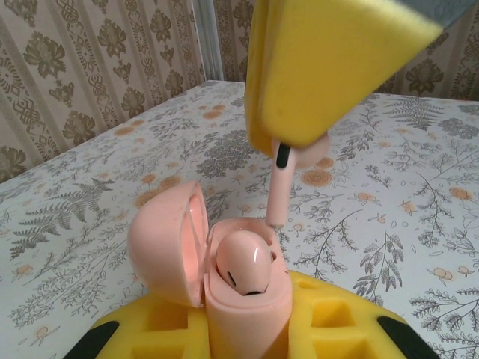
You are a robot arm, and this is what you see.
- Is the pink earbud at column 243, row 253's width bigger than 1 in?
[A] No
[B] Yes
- [A] No
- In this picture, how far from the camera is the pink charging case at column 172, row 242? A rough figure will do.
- 2 in.
